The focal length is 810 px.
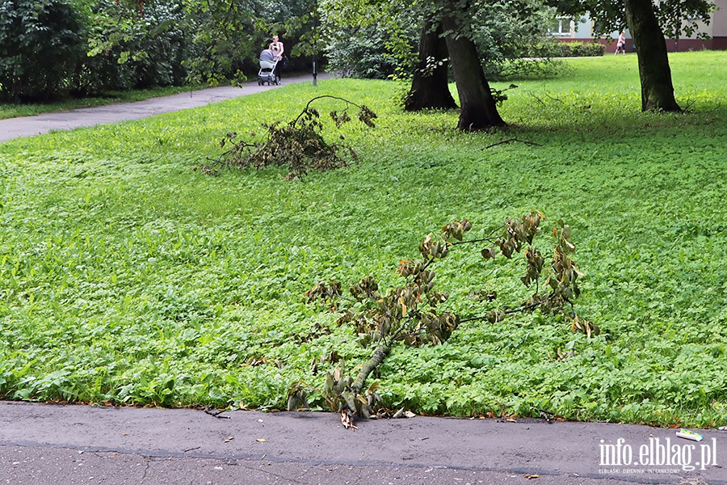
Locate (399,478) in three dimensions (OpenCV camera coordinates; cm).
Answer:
(15, 101, 345)

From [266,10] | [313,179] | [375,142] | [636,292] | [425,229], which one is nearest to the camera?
[636,292]

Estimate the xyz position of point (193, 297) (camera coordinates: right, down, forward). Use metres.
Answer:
(-1.32, 0.43, 6.30)

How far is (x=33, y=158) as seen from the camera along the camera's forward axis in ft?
42.8

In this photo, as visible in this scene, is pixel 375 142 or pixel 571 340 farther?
pixel 375 142

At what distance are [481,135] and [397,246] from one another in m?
7.19

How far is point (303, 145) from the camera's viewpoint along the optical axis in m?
12.0

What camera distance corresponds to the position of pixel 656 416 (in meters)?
4.04

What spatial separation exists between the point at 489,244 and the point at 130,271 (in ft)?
10.4

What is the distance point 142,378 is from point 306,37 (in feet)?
31.1

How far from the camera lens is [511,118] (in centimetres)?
1717

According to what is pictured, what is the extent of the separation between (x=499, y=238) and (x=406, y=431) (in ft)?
5.17

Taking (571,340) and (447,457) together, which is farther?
(571,340)

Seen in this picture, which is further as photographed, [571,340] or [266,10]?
[266,10]

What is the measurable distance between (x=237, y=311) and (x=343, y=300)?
817 millimetres

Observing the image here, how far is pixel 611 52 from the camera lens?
49.9 metres

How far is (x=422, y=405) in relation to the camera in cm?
433

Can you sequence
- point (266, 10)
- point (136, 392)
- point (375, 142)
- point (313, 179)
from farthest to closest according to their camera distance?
point (266, 10)
point (375, 142)
point (313, 179)
point (136, 392)

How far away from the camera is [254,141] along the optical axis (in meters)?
14.6

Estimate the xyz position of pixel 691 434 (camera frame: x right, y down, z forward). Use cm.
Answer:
(151, 88, 373)

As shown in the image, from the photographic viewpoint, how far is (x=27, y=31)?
20859 mm

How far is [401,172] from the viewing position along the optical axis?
10883mm

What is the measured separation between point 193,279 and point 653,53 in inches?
496
